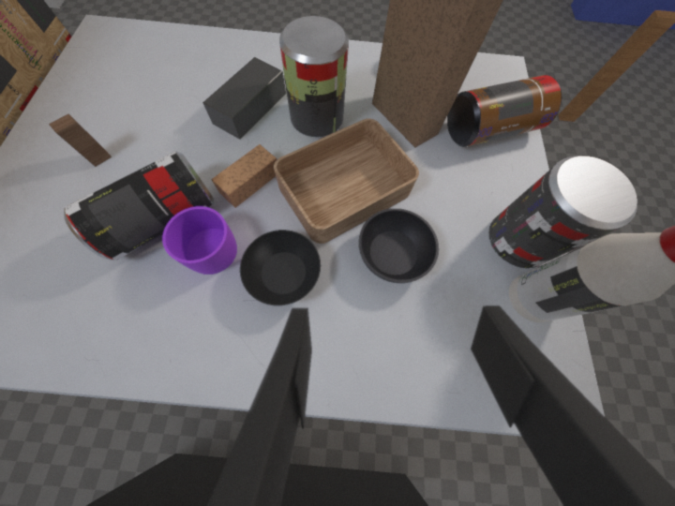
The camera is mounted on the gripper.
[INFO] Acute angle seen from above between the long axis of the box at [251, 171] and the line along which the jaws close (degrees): 46
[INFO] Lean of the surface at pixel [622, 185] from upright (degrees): 90
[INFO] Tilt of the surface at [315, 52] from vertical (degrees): 88
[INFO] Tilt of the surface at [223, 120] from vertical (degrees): 1
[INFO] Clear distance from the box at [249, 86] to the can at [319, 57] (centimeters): 3
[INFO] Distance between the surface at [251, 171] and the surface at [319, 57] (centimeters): 14
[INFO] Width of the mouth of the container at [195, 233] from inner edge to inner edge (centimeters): 6
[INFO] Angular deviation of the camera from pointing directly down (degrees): 22
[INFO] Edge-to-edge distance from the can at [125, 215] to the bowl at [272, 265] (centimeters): 7
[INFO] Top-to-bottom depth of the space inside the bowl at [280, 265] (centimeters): 2
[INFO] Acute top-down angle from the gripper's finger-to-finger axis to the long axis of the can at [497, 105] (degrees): 17
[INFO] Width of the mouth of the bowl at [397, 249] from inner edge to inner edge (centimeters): 8
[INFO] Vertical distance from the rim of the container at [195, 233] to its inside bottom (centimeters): 4
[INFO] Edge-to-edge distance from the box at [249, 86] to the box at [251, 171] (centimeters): 5
